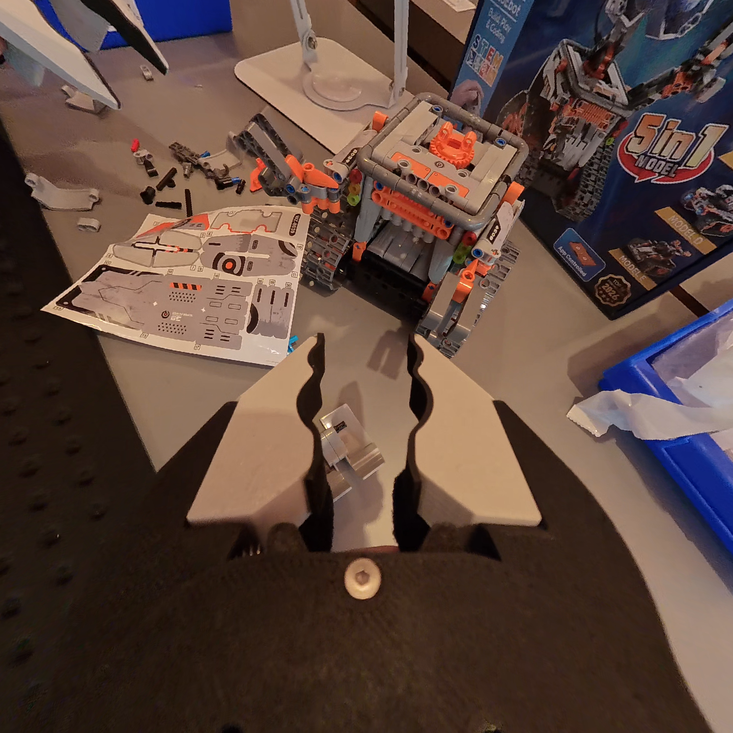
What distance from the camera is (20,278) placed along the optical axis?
22.3 centimetres

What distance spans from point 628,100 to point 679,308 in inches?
8.35

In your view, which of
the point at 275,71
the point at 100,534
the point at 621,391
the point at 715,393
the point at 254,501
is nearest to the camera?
the point at 254,501

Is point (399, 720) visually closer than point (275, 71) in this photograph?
Yes

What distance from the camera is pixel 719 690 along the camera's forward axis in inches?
7.74

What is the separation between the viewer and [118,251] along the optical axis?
0.253 metres

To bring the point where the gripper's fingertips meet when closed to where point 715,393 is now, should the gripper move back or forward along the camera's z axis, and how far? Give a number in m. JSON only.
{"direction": "forward", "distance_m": 0.040}

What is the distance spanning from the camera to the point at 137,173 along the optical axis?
302 millimetres

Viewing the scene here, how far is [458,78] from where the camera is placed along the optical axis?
34.8 cm

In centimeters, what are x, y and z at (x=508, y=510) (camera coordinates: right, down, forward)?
(2.9, 3.0, 6.4)

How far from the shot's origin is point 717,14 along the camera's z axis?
186mm

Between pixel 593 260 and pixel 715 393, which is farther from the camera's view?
pixel 593 260

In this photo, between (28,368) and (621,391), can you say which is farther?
(621,391)

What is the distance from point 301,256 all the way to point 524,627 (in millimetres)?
236

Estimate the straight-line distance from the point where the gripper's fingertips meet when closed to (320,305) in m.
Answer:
0.133

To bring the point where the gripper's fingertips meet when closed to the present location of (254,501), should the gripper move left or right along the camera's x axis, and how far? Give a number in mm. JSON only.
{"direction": "left", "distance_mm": 24}

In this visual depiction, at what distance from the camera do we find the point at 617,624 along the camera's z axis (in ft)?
0.157

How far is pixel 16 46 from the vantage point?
0.594 ft

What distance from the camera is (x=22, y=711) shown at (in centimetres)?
14.2

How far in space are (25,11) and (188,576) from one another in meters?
0.310

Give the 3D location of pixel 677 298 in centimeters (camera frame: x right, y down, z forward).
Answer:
(33.2, -7.2, 32.8)

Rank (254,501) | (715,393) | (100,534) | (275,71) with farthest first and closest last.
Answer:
1. (275,71)
2. (715,393)
3. (100,534)
4. (254,501)

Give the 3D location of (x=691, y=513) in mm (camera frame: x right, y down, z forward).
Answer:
(253, 115, 239)

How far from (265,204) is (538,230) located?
0.290 meters

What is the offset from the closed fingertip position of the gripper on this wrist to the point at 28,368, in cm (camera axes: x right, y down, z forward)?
(-22.0, 1.6, 4.8)

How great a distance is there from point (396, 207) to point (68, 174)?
1.067 feet

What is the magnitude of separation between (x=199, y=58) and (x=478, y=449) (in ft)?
1.856
